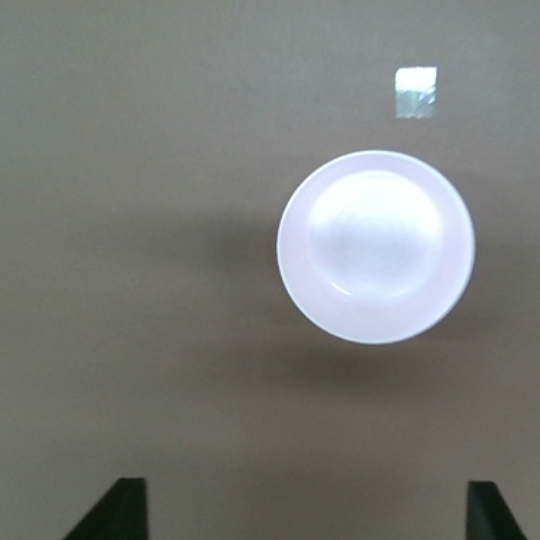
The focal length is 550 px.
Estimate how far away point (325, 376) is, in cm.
40.3
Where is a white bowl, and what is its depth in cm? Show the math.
Pixel: (375, 242)
Edges: (277, 247), (473, 247)
Size in pixels = 473 − 277 = 196 px
Real size ≈ 12.2 cm
Depth = focal length × real size ÷ size in pixels = 550 × 12.2 ÷ 196 = 34.2 cm
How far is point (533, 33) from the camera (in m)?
0.345
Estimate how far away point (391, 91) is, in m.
0.357
